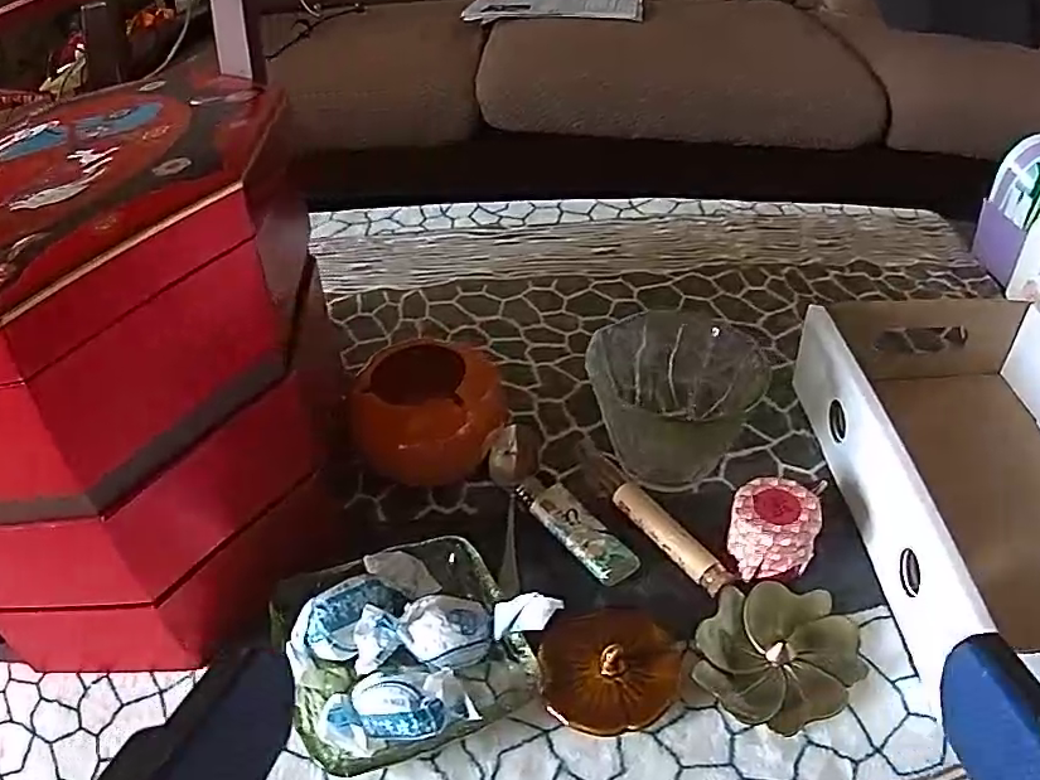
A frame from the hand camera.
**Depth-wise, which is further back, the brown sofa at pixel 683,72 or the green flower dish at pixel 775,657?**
the brown sofa

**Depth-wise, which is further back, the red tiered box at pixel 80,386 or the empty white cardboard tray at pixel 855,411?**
the empty white cardboard tray

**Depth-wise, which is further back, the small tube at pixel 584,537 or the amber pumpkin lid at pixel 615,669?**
the small tube

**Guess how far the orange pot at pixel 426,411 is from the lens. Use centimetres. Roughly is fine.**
approximately 40 cm

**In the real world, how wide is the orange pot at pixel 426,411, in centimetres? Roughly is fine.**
approximately 9 cm

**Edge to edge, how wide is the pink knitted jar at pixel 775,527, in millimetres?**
approximately 46 mm

